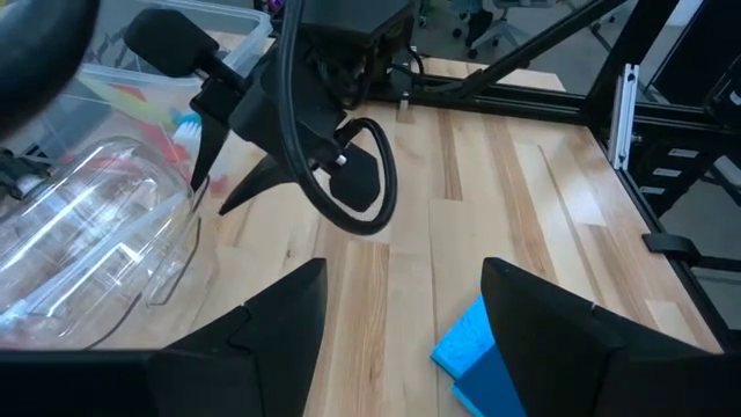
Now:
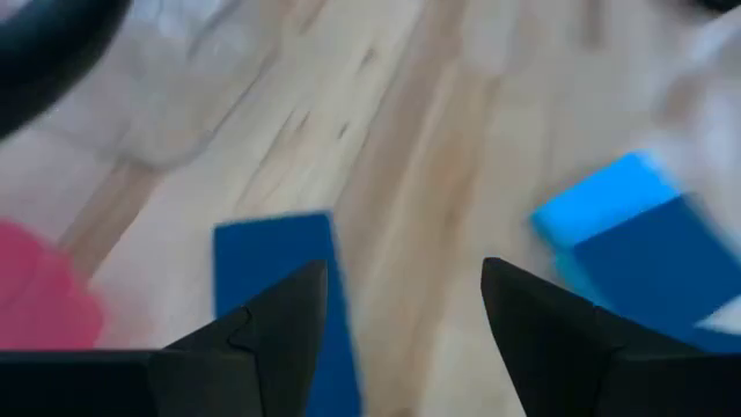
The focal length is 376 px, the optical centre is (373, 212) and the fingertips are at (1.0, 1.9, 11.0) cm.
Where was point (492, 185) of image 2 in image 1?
[398, 336]
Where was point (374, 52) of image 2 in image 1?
[293, 249]
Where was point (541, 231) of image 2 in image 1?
[439, 366]
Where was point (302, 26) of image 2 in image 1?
[234, 239]
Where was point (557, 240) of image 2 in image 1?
[451, 372]
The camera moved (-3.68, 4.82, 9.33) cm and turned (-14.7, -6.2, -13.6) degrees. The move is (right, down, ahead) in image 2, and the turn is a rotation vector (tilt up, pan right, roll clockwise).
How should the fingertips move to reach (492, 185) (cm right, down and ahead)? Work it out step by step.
In image 1: (398, 336)
Lens distortion: small
Without the rotation = (398, 336) rotated by (14.7, 6.2, 13.6) degrees = (419, 244)
Disparity in x = 419 − 492 = -73 px
Pixels from centre = 419 − 373 = 46 px
Depth = (focal length × move right − pixels from centre × move ahead) ÷ disparity = (376 × (-3.68) − 46 × 9.33) ÷ (-73) = (-1383.68 − 429.18) ÷ (-73) = -1812.86 ÷ (-73) = 24.8 cm
Right of the camera = (x − centre x) × depth ÷ focal length = (492 − 373) × 24.8 ÷ 376 = 7.8 cm
Down from the camera = (y − centre y) × depth ÷ focal length = (185 − 212) × 24.8 ÷ 376 = -1.8 cm
Offset = (right, down, depth) − fingertips = (7.8, -1.8, 24.8) − (1.0, 1.9, 11.0) = (6.8, -3.7, 13.8) cm
Between the fingers? no
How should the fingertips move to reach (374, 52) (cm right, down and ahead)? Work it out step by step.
In image 1: (293, 249)
Lens distortion: small
Without the rotation = (293, 249) rotated by (14.7, 6.2, 13.6) degrees = (339, 138)
Disparity in y = 138 − 52 = 86 px
Pixels from centre = 138 − 212 = -74 px
Depth = (focal length × move down − pixels from centre × move ahead) ÷ disparity = (376 × 4.82 − (-74) × 9.33) ÷ 86 = (1812.32 − (-690.42)) ÷ 86 = 2502.74 ÷ 86 = 29.1 cm
Right of the camera = (x − centre x) × depth ÷ focal length = (374 − 373) × 29.1 ÷ 376 = 0.1 cm
Down from the camera = (y − centre y) × depth ÷ focal length = (52 − 212) × 29.1 ÷ 376 = -12.4 cm
Offset = (right, down, depth) − fingertips = (0.1, -12.4, 29.1) − (1.0, 1.9, 11.0) = (-0.9, -14.3, 18.1) cm
Between the fingers? no
